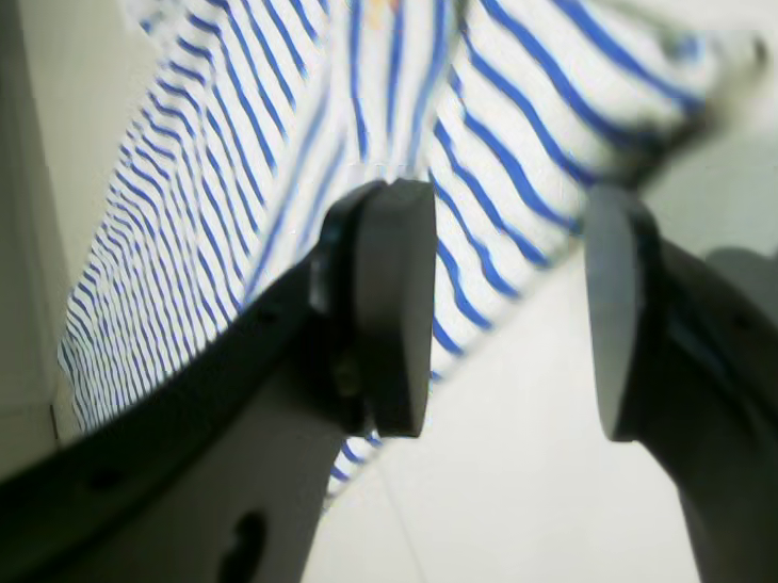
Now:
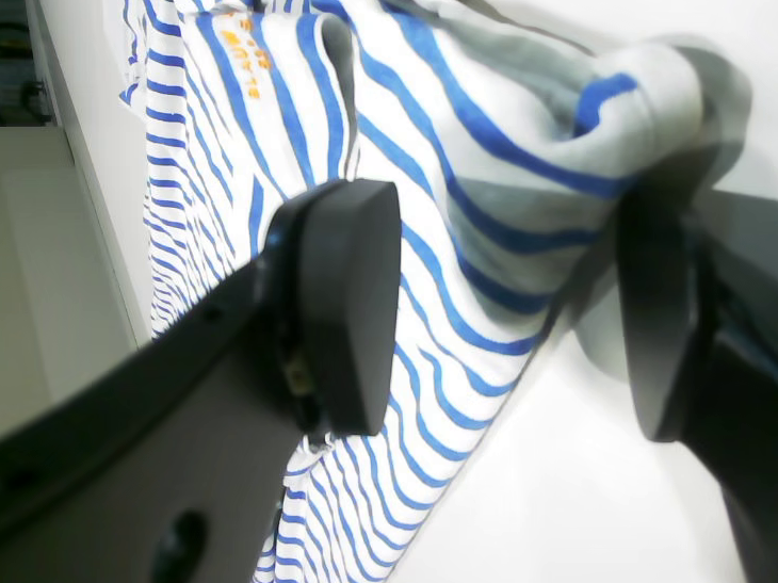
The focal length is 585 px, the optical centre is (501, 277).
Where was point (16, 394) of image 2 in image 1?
out of view
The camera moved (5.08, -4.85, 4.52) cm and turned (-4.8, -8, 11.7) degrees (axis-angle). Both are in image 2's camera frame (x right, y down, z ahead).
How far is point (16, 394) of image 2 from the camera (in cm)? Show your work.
Match in image 1: out of view, so can't triangulate
Depth by eye: about 70.3 cm
